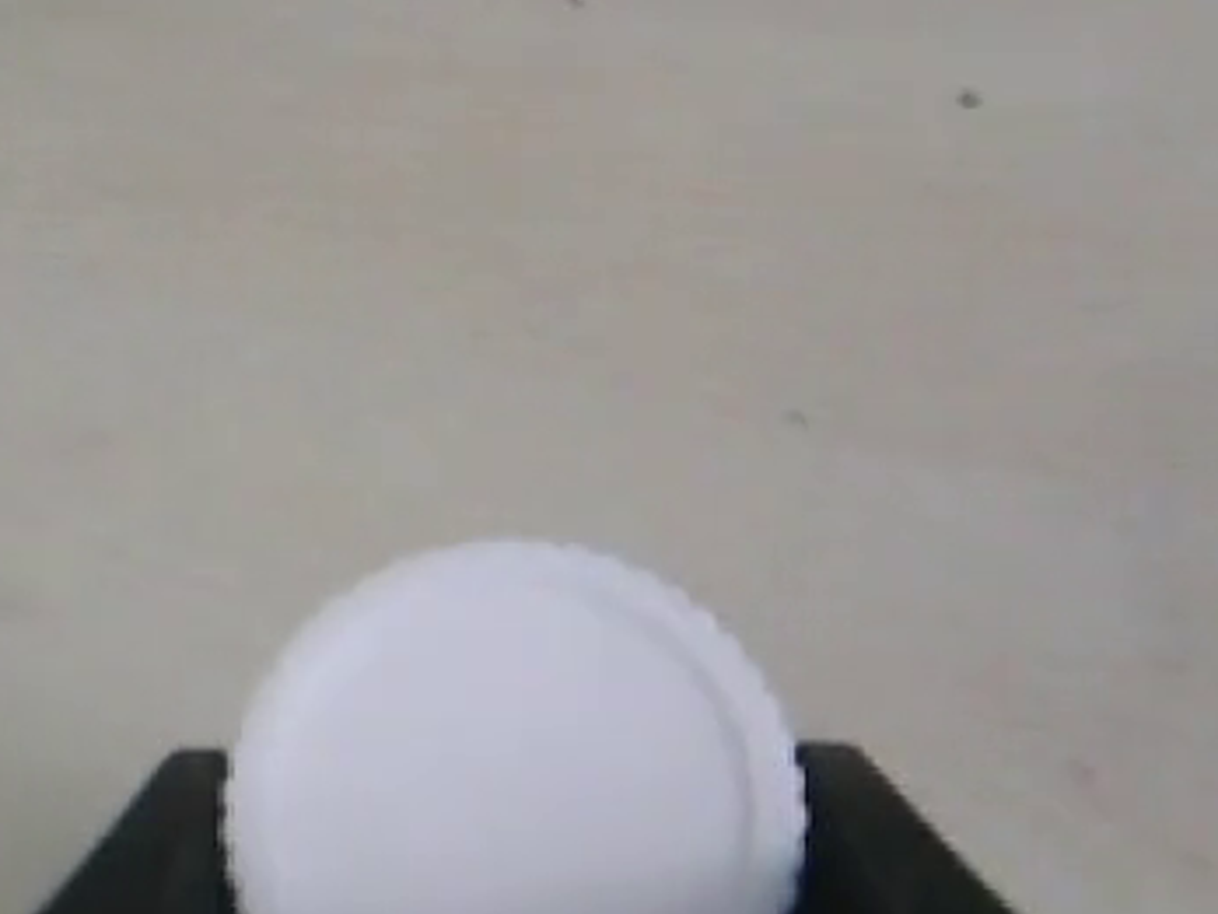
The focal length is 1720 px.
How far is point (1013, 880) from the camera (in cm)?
19.2
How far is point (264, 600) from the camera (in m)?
0.242
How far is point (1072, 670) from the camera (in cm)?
20.3
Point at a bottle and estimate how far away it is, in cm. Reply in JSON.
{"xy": [516, 856], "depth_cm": 9.6}
